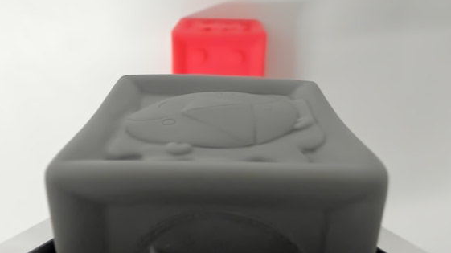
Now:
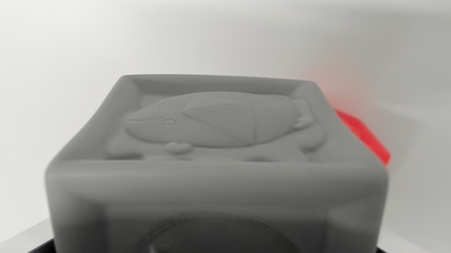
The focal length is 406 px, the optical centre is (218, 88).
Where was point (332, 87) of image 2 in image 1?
[218, 1]
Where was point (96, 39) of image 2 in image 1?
out of view
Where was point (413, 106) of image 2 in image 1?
out of view
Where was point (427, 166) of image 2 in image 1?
[341, 40]
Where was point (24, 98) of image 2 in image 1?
out of view
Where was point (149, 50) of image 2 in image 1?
[43, 32]
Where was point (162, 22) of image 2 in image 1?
[43, 3]
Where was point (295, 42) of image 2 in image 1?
out of view
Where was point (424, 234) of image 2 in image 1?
[371, 106]
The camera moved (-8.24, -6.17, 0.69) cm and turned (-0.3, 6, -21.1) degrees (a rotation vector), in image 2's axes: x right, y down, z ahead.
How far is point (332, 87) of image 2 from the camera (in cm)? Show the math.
In image 1: (218, 1)
Lens distortion: small
Corrected for the turn = (218, 1) rotated by (0.3, -6, 21.1) degrees = (208, -3)
Disparity in x = 208 - 332 = -124 px
Pixels from centre = 208 - 218 = -10 px
Depth = (focal length × move right - pixels from centre × move ahead) / disparity = (406 × (-8.24) - (-10) × 0.69) / (-124) = (-3345.44 - (-6.9)) / (-124) = -3338.54 / (-124) = 26.9 cm
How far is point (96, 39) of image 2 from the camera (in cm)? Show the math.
In image 1: out of view, so can't triangulate
Estimated depth ≈ 26.2 cm
